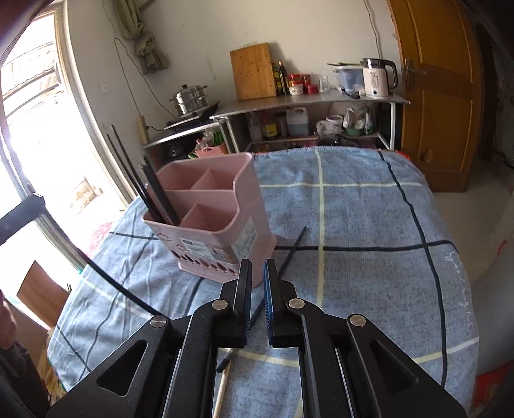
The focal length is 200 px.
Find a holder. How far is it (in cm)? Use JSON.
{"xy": [215, 193], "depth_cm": 21.3}
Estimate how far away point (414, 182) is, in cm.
30.3
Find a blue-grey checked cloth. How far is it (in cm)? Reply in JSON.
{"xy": [377, 253], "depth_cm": 22.8}
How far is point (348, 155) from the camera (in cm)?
42.1
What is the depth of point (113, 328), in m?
0.224
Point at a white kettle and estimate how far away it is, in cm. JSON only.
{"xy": [377, 86], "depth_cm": 73.0}
